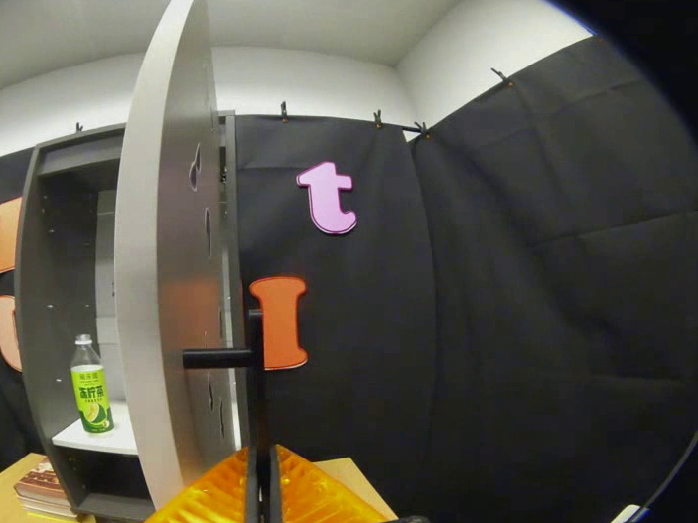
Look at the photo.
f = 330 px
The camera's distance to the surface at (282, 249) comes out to 40.8 inches.
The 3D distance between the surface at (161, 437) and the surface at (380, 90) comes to 100.2 inches.
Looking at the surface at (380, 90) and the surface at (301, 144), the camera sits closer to the surface at (301, 144).
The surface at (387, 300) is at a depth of 43.7 inches.
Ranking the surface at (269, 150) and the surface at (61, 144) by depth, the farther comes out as the surface at (269, 150).
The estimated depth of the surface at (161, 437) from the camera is 3.4 inches.
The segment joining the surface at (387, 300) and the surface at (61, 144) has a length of 42.2 inches.
